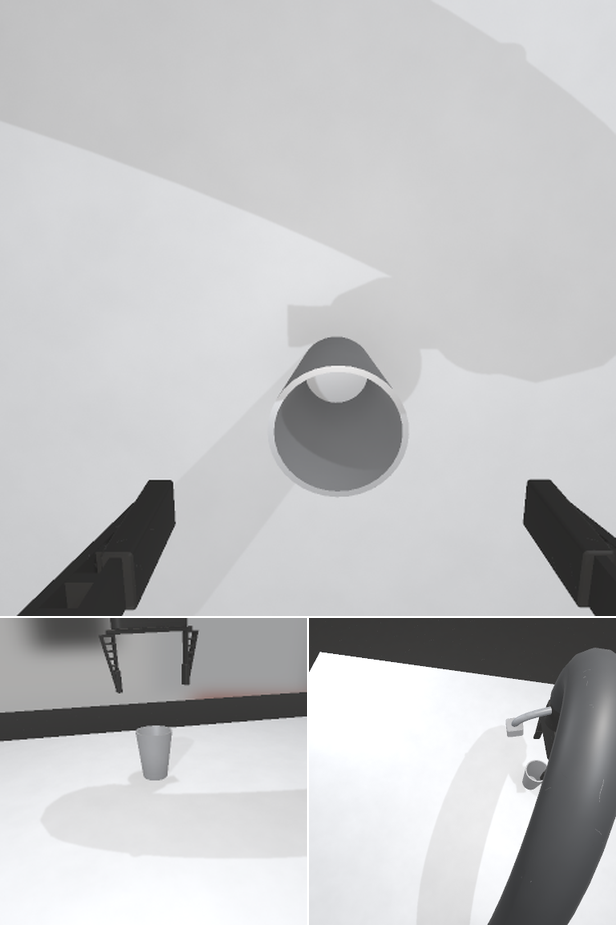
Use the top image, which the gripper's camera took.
- forward distance from the fingertips along the approach axis to the cup: 0.13 meters.
